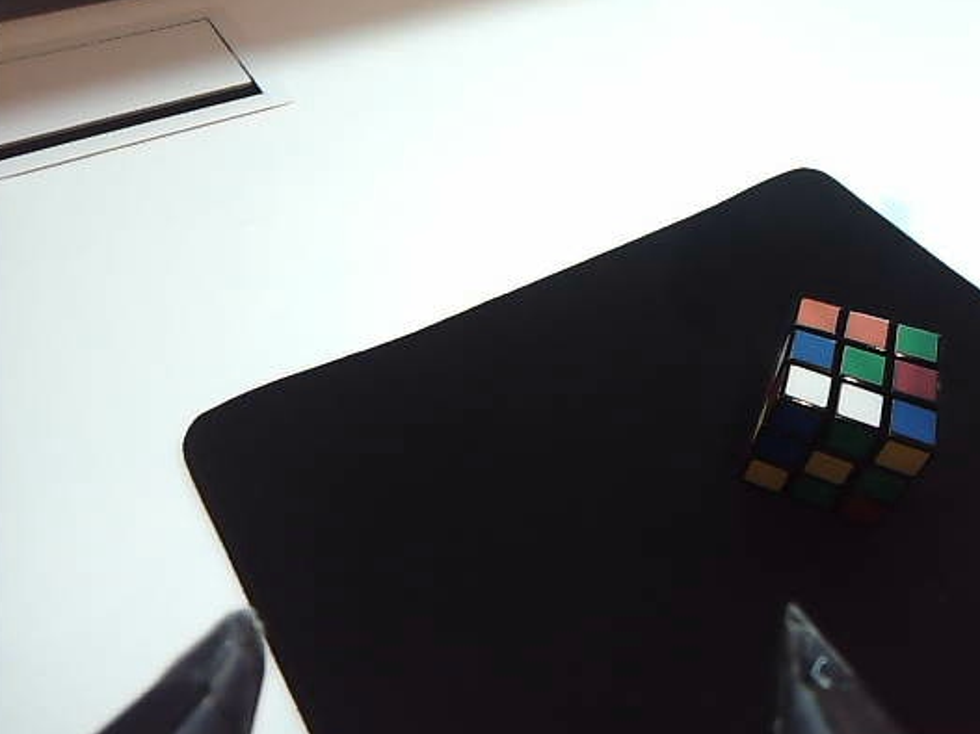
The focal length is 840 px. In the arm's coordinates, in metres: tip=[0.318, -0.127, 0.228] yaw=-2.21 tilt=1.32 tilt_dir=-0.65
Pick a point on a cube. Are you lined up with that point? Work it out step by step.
Cube: at (845, 439)
Where the gripper would land, going straight down: below the picture
Offset right in the picture ≈ 0.105 m
Offset up in the picture ≈ 0.149 m
Picture right, in the arm's axes = (cos(yaw), sin(yaw)) = (cos(-2.21), sin(-2.21)) = (-0.597, -0.803)
Picture up, in the arm's axes = (-sin(yaw), cos(yaw)) = (0.803, -0.597)
Move = offset right * picture right + offset up * picture up = 0.105 * (-0.597, -0.803) + 0.149 * (0.803, -0.597) = (0.057, -0.173) m
Target = tip + move = (0.318, -0.127) + (0.057, -0.173) = (0.375, -0.300) m
Length of the move = sqrt(0.057^2 + (-0.173)^2) = 0.182 m
Lined up (within 0.02 m)? 0.182 >= 0.02, so no
